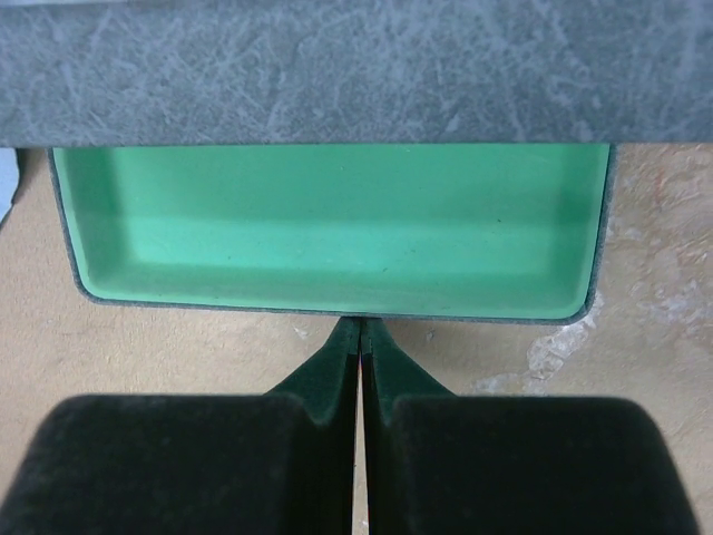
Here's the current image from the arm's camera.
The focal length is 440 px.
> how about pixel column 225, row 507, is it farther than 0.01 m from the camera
yes
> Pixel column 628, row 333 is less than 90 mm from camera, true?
no
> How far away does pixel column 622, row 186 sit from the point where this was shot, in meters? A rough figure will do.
0.13 m
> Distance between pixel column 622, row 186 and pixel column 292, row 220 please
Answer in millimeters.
101 mm
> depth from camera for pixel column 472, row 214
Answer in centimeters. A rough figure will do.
13 cm
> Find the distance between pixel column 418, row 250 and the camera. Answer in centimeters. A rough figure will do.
14 cm
